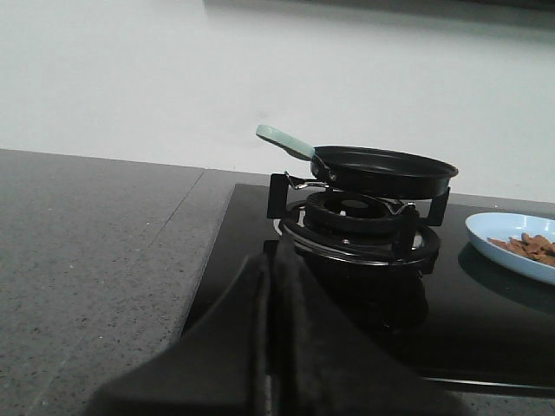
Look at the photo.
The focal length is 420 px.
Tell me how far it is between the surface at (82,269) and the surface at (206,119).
That's roughly 16.4 in.

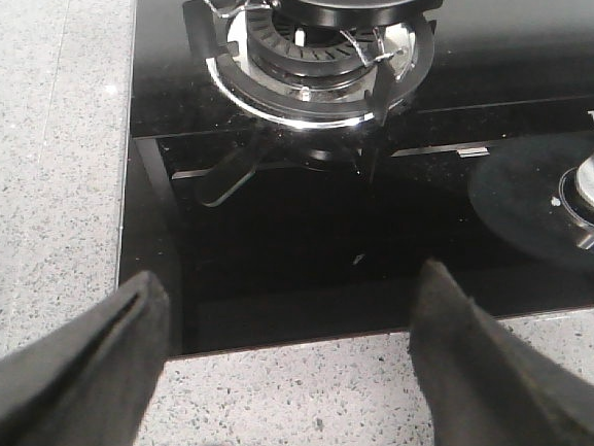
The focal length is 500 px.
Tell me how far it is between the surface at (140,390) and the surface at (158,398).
That's roughly 7.5 in.

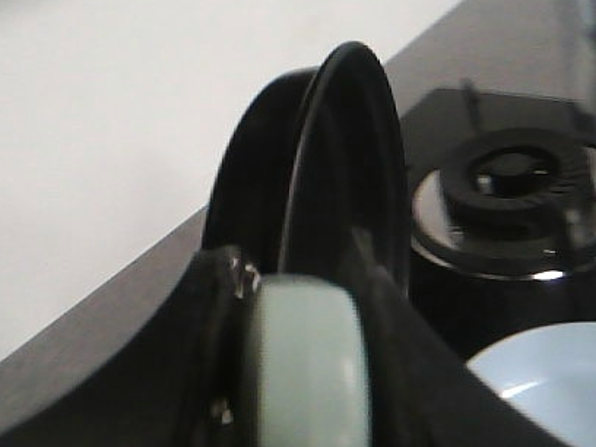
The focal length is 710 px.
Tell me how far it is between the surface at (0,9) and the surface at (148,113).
That's roughly 5.9 in.

